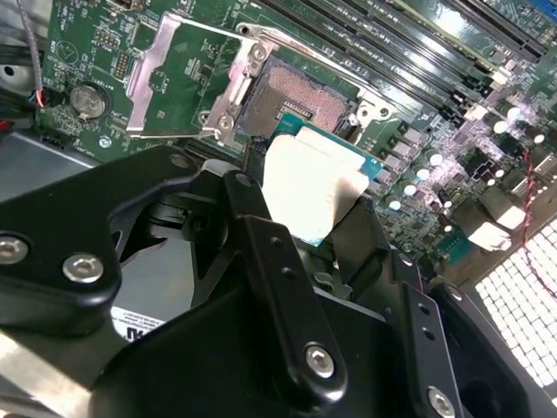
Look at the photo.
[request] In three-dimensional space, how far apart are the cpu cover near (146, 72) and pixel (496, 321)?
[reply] ~24.3 cm
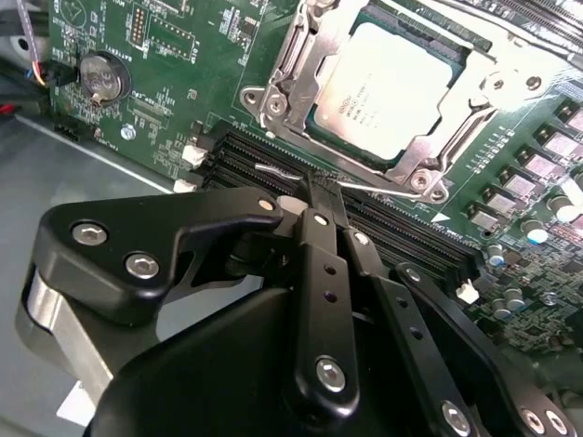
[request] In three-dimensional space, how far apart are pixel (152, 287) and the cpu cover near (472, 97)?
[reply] ~12.8 cm
